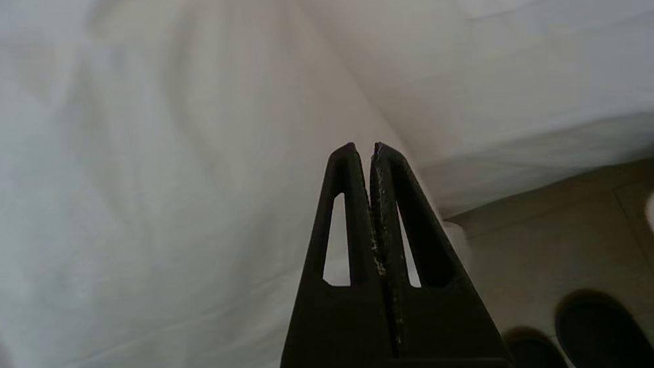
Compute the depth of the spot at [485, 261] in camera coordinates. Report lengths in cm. 80.0 centimeters.
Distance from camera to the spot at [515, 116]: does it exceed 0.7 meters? No.
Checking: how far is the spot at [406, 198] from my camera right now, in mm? 109 millimeters.
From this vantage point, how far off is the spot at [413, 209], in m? 0.105 meters.
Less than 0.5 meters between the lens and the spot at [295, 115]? Yes.
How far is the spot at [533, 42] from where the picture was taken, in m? 0.255 meters.
